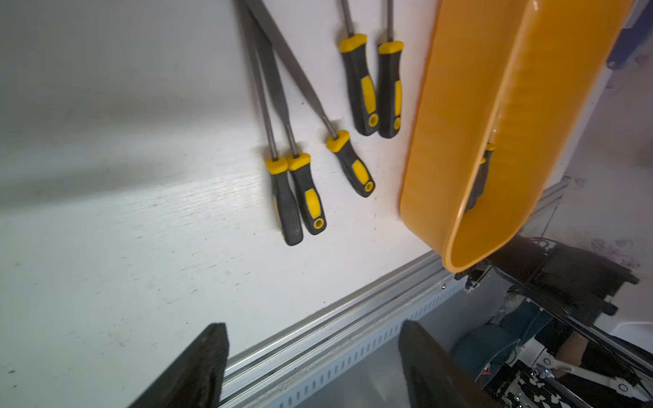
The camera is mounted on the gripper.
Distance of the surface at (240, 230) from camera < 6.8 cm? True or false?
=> False.
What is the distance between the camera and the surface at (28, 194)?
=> 10.0 cm.
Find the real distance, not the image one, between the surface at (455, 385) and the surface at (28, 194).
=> 17.2 cm.
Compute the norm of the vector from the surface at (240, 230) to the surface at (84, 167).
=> 8.5 cm.
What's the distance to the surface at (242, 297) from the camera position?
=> 19.2 cm.
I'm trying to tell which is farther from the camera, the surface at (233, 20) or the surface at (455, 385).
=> The surface at (233, 20).
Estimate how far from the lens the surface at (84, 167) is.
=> 10.6 cm.
